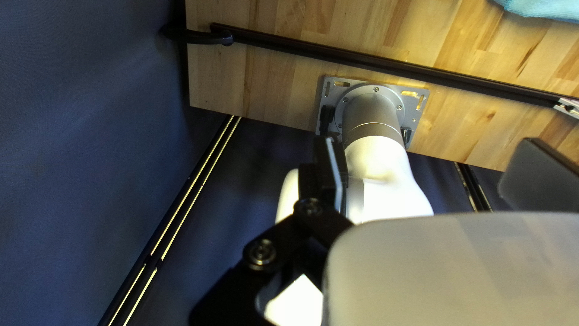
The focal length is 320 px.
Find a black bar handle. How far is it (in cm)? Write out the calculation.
Location: (175, 33)
Opposite edges: (160, 30), (233, 40)
Size in pixels = √((233 - 160)² + (40 - 30)²) = 74 px
Actual size ≈ 12.0 cm
Distance = focal length × actual size / size in pixels = 320 × 12.0 / 74 = 51.9 cm
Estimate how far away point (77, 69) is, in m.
0.365
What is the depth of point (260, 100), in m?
0.609
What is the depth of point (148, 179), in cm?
58.8
